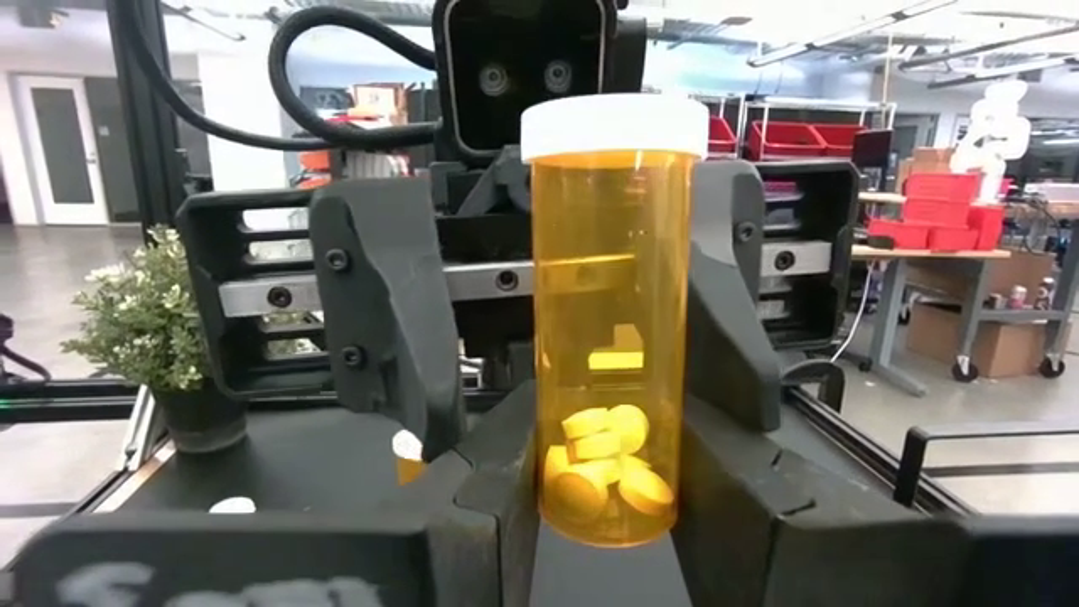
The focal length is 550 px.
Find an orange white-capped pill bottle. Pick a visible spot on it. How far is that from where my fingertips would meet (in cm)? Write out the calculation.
Where the fingertips would meet: at (595, 399), depth ≈ 10.9 cm
Orange white-capped pill bottle: at (611, 321), depth ≈ 7.8 cm
Forward = object depth − fingertip depth = 7.8 − 10.9 = -3.1 cm
Right of the fingertips ≈ -0.1 cm
Down from the fingertips ≈ -1.6 cm
Total distance = √(forward² + right² + down²) = √((-3.1)² + (-0.1)² + (-1.6)²) = 3.5 cm
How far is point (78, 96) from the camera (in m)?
4.547
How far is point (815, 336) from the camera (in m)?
0.170
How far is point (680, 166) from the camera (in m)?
0.077
